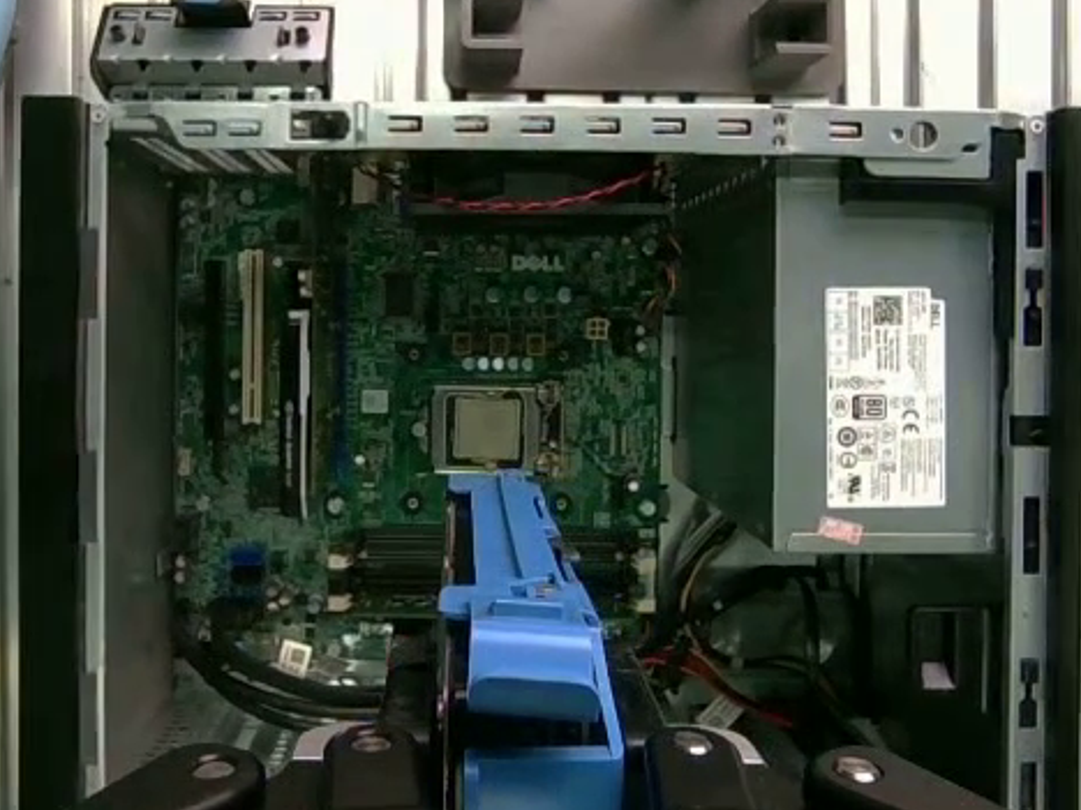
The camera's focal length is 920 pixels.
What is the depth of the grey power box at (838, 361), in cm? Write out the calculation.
Actual span ≈ 13.4 cm
Opposite edges: (838, 167), (838, 550)
Apparent span = 550 − 167 = 383 px
Depth = focal length × actual span / apparent span = 920 × 13.4 / 383 = 32.2 cm
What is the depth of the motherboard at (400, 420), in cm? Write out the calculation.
Actual span ≈ 24.0 cm
Opposite edges: (178, 417), (658, 424)
Apparent span = √((658 − 178)² + (424 − 417)²) = 480 px
Depth = focal length × actual span / apparent span = 920 × 24.0 / 480 = 46.0 cm
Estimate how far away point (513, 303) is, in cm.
45.8
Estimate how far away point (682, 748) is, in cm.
11.1
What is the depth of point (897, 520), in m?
0.319
